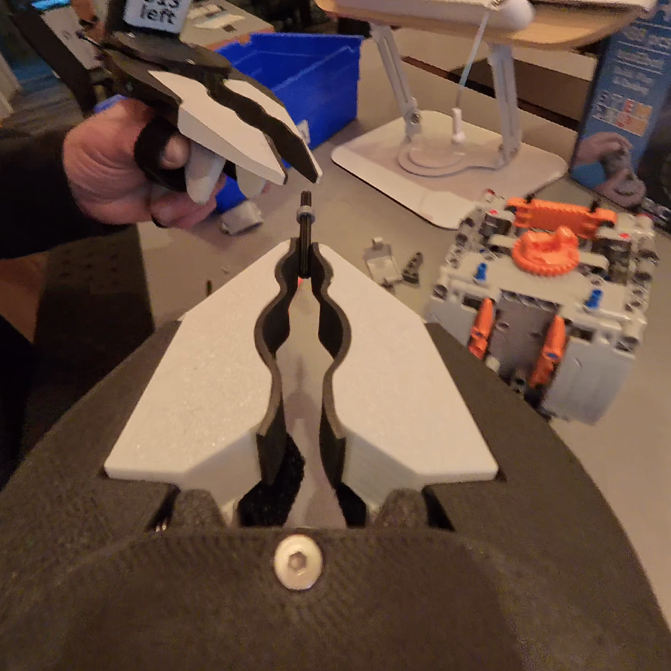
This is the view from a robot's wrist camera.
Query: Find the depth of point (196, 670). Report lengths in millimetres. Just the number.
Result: 45
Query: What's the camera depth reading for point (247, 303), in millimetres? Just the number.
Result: 98
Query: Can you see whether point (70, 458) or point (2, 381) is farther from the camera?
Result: point (2, 381)
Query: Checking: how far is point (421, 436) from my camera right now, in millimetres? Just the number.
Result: 73
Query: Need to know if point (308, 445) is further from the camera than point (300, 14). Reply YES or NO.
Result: NO.
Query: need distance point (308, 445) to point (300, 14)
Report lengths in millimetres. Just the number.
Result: 4977
